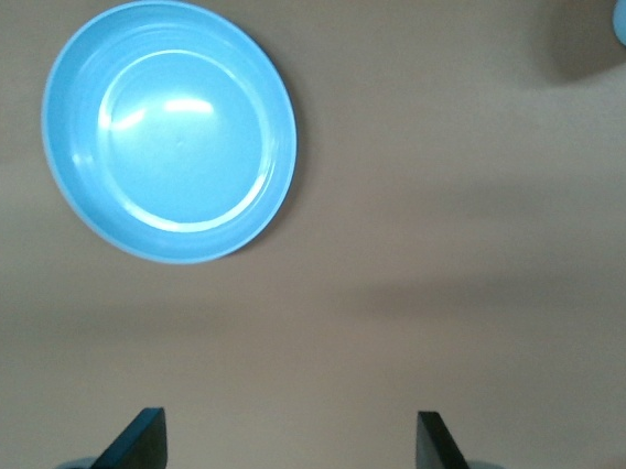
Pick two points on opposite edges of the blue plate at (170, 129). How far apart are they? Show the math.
Physical size ≈ 19.8 cm
Opposite edges: (82, 218), (256, 44)
Size in the image = sqrt((256 - 82)^2 + (218 - 44)^2) = 246 px
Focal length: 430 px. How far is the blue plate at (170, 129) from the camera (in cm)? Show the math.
Depth = focal length * physical size / size in the image = 430 * 19.8 / 246 = 34.6 cm
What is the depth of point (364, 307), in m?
0.40
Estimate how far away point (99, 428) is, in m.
0.44
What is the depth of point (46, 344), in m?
0.41
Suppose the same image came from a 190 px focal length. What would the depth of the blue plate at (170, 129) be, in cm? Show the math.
Depth = focal length * physical size / size in the image = 190 * 19.8 / 246 = 15.3 cm
